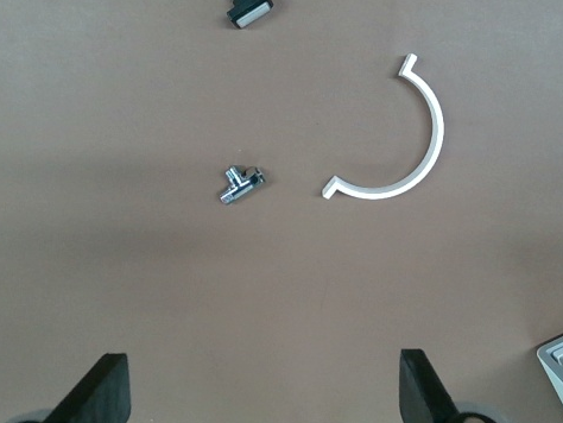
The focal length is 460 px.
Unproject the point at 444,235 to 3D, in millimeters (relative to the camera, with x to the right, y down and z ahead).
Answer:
(208, 31, 581)

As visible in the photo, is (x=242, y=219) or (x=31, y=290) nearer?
(x=242, y=219)

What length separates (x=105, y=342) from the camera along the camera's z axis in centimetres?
64.8

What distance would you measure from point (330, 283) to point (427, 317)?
0.14 meters

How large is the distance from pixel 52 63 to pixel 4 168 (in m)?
0.15

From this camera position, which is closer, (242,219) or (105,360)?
(105,360)

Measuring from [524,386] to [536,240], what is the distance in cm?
21.3

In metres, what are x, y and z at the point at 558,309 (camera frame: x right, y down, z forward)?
(0.367, 0.130, 0.600)

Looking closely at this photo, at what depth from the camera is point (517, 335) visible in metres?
0.61

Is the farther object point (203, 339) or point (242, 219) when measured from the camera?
point (203, 339)

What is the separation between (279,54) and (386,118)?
148 millimetres

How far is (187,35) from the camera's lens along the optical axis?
20.89 inches

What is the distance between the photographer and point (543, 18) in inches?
19.86

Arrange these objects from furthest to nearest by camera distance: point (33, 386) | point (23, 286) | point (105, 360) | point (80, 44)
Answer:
point (33, 386), point (23, 286), point (80, 44), point (105, 360)

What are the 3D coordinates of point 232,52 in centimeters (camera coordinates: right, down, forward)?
(-5.8, -18.7, 53.3)

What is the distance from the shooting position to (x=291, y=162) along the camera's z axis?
566mm

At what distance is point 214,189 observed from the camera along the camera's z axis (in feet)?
1.90

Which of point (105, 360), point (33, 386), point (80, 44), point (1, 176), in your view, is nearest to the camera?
point (105, 360)

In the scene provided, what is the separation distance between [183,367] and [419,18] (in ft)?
1.79

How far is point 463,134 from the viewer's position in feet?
1.79

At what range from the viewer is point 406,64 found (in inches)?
20.15

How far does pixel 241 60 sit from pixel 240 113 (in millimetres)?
63

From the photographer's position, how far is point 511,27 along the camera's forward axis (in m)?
0.51
